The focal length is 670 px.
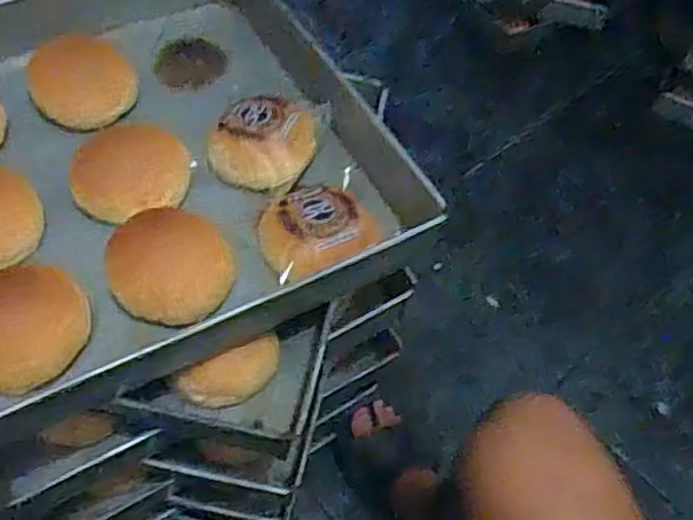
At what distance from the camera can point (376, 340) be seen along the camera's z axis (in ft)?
2.569

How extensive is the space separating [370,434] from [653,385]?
19.07 inches

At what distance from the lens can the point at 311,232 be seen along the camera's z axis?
0.529 m

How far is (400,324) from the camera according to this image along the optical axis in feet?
3.788

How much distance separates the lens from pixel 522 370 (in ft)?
3.811

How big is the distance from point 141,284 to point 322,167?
0.203 metres

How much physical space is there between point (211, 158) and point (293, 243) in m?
0.139

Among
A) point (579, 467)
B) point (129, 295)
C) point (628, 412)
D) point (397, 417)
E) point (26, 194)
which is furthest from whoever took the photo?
point (628, 412)

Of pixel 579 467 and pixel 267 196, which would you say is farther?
pixel 267 196

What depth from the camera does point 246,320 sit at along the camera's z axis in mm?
537

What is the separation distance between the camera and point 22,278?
0.497 metres

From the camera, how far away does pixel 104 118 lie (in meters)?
0.629

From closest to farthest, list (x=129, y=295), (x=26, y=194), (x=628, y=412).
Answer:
1. (x=129, y=295)
2. (x=26, y=194)
3. (x=628, y=412)

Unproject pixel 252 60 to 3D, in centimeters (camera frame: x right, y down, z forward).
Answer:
(-9.7, -20.6, 69.6)

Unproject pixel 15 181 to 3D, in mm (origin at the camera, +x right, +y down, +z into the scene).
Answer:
(-277, -65, 550)

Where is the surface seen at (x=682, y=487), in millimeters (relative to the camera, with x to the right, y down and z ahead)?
(530, 360, 1065)

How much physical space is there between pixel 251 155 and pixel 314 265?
12.8 centimetres

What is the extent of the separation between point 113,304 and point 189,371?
81 mm

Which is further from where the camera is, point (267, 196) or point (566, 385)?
point (566, 385)

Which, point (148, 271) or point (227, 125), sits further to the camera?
point (227, 125)

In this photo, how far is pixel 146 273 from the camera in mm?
505

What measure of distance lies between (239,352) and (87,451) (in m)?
0.160

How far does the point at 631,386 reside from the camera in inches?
43.54
